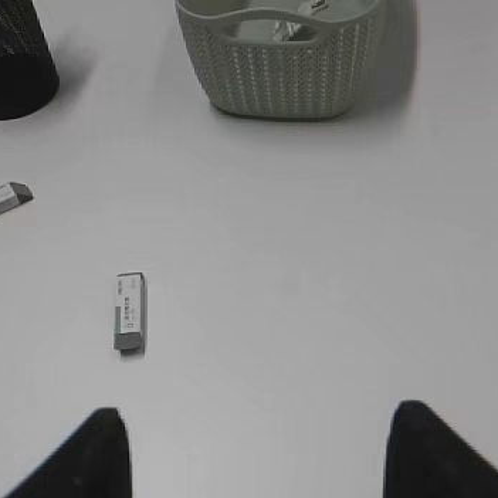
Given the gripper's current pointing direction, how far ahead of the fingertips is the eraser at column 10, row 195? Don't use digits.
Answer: thirty-eight centimetres
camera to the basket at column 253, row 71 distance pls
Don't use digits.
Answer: forty-nine centimetres
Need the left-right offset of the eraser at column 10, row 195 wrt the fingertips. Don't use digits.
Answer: seventeen centimetres to the left
